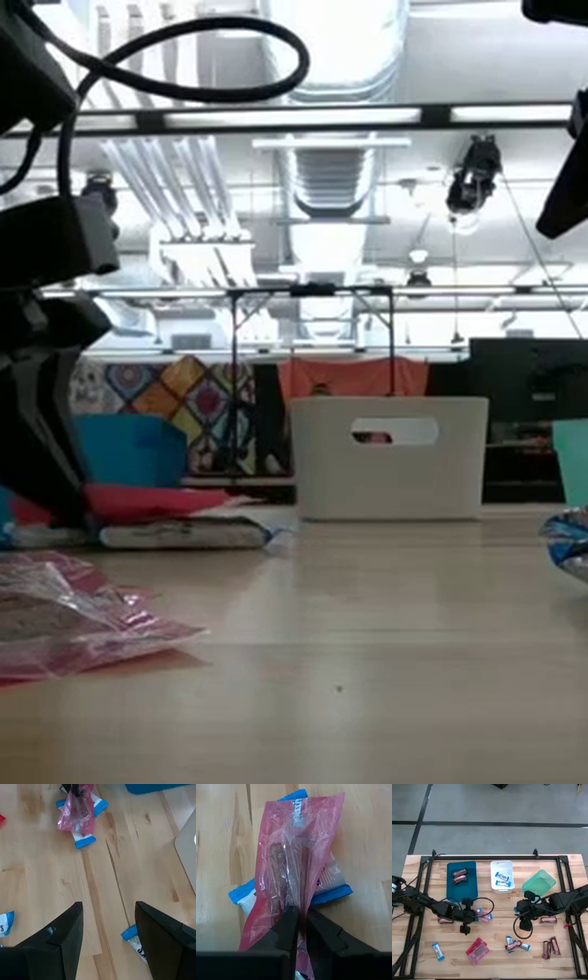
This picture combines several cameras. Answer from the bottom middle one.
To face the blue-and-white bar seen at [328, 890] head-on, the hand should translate 1.6 centimeters right and 1.4 centimeters up.
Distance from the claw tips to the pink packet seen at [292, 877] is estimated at 2.4 centimeters.
